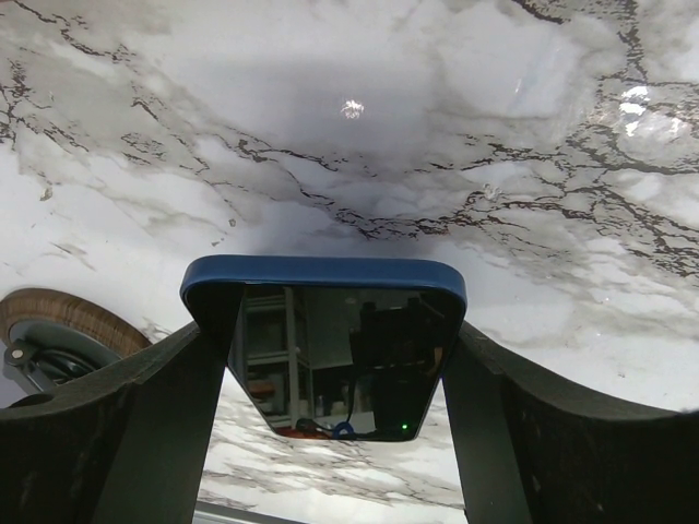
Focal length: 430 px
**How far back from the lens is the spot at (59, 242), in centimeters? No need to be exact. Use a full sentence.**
Measured from the camera, the spot at (59, 242) is 18cm away.

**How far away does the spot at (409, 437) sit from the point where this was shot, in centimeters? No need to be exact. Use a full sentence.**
The camera sees the spot at (409, 437) at a depth of 18cm.

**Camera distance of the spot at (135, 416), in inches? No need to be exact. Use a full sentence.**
In camera coordinates, the spot at (135, 416) has a depth of 3in.

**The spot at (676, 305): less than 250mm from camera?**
Yep

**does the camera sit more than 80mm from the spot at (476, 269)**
Yep

